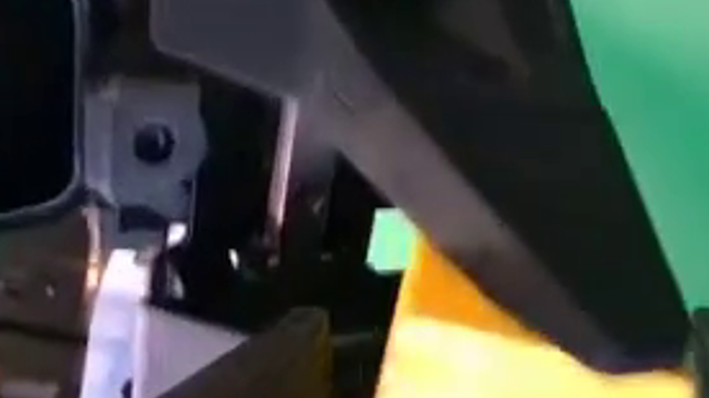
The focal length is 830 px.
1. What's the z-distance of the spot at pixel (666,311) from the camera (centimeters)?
10 cm.
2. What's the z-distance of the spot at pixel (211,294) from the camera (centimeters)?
16 cm.
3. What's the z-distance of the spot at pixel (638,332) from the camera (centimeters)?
9 cm.
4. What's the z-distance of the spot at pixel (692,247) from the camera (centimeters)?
23 cm.
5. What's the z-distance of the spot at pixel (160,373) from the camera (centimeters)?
16 cm.
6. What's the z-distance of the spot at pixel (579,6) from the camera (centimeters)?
32 cm.
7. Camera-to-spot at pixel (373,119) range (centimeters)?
11 cm.
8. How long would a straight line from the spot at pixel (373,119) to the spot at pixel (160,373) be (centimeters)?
8 cm.
